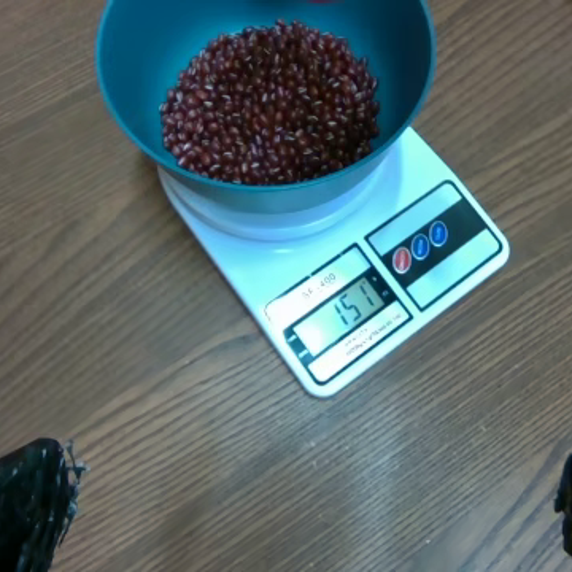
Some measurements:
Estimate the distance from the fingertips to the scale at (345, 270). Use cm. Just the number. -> 21.3
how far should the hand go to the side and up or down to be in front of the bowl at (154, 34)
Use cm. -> 9.4 to the left, 7.3 up
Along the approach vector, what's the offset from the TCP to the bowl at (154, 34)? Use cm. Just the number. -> 25.0
